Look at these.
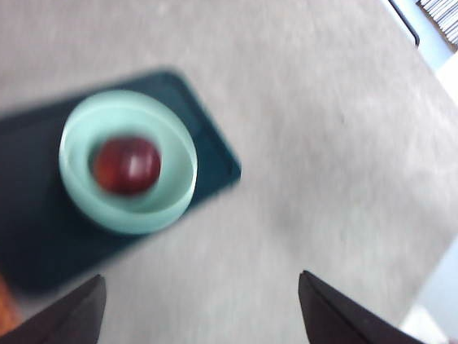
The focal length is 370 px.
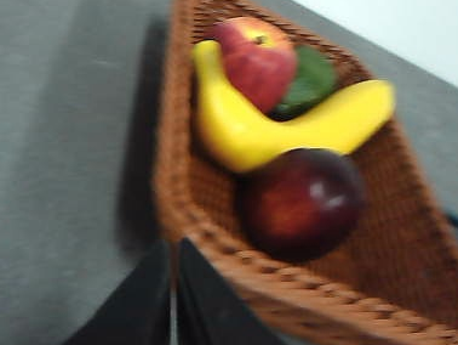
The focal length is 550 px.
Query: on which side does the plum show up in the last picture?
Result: right
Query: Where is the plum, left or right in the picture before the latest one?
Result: left
